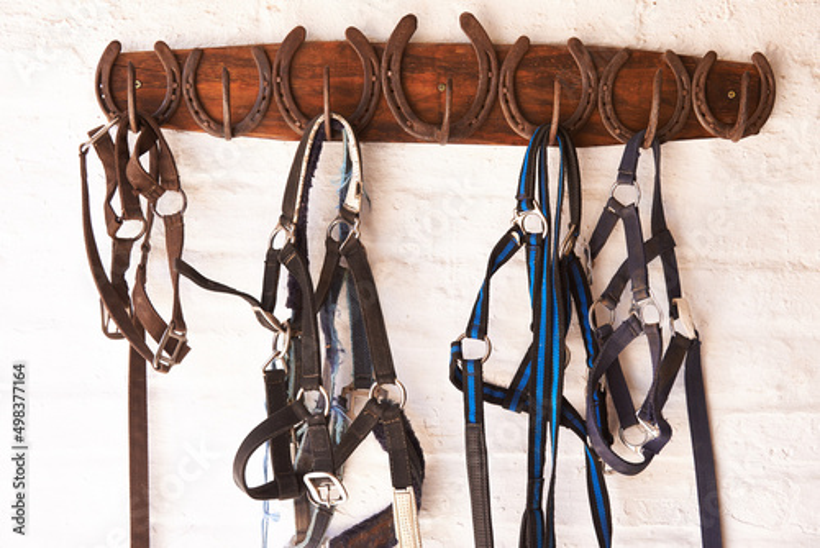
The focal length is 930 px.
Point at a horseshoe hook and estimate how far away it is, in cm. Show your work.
Pixel: (446, 123)
Opposite edges: (382, 66), (494, 99)
Size in pixels = sqrt((494 - 382)**2 + (99 - 66)**2) = 117 px
Actual size ~ 14.0 cm
Depth = focal length * actual size / size in pixels = 930 * 14.0 / 117 = 111.3 cm
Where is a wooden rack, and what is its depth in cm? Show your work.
Pixel: (440, 87)
Opposite edges: (95, 82), (774, 92)
Size in pixels = sqrt((774 - 95)**2 + (92 - 82)**2) = 679 px
Actual size ~ 82.4 cm
Depth = focal length * actual size / size in pixels = 930 * 82.4 / 679 = 112.9 cm
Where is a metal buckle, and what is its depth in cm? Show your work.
Pixel: (169, 356)
Opposite edges: (161, 371), (173, 322)
Size in pixels = sqrt((173 - 161)**2 + (371 - 322)**2) = 50 px
Actual size ~ 6.1 cm
Depth = focal length * actual size / size in pixels = 930 * 6.1 / 50 = 113.5 cm
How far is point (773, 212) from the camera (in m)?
1.196
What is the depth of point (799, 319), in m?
1.207
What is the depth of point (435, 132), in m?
1.126
